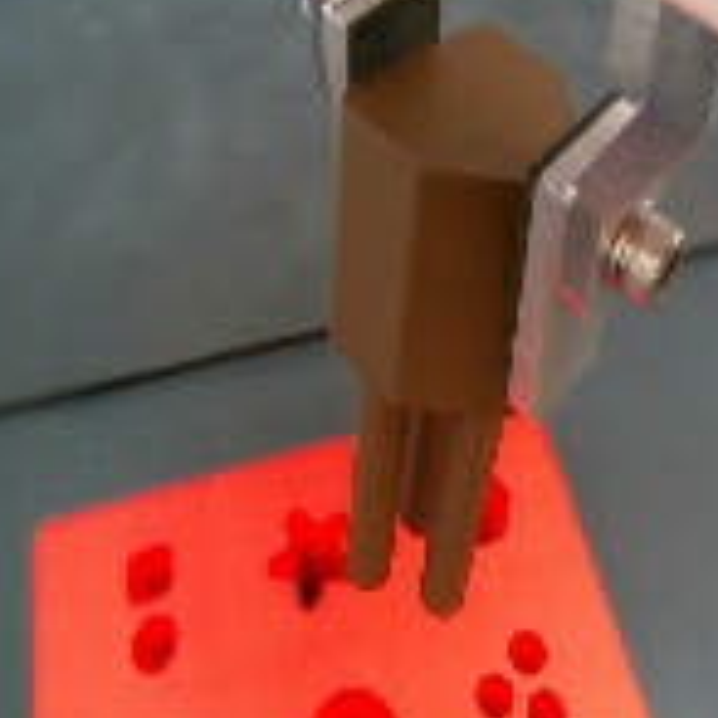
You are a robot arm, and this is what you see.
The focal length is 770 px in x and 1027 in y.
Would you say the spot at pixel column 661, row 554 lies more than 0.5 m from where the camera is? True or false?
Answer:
false
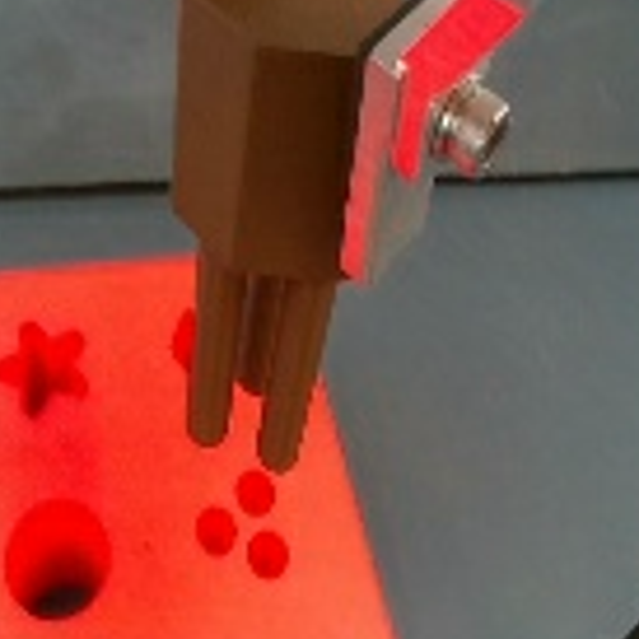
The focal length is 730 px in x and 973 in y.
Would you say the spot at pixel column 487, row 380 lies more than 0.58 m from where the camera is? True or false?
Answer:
false
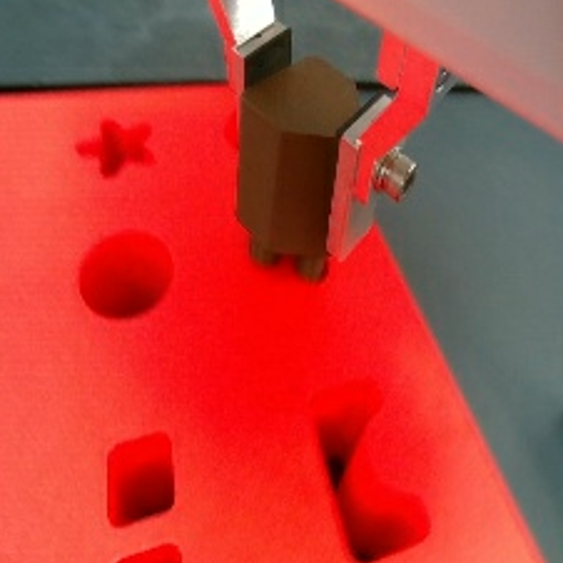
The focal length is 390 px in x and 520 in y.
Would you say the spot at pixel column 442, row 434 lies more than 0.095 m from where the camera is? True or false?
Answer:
true
